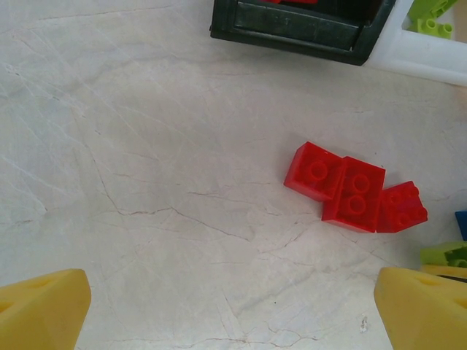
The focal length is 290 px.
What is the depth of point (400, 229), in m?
0.205
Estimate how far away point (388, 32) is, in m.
0.201
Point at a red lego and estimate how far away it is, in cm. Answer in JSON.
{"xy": [403, 211], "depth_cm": 20.8}
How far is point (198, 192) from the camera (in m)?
0.207
